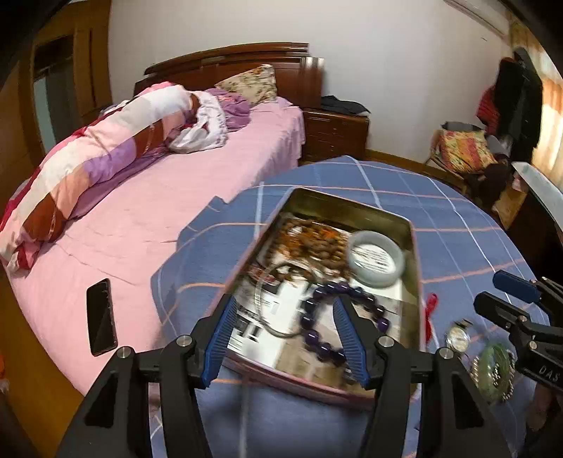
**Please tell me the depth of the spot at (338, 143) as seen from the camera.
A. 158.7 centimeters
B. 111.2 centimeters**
A

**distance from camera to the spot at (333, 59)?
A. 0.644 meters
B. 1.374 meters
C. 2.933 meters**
B

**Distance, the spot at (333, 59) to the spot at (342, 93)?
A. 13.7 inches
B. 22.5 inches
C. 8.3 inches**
A

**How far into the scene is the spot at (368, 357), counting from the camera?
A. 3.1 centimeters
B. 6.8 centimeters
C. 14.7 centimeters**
B

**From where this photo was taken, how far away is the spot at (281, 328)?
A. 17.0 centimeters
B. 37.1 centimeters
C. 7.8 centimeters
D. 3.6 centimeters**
A

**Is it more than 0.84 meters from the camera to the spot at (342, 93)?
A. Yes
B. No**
A

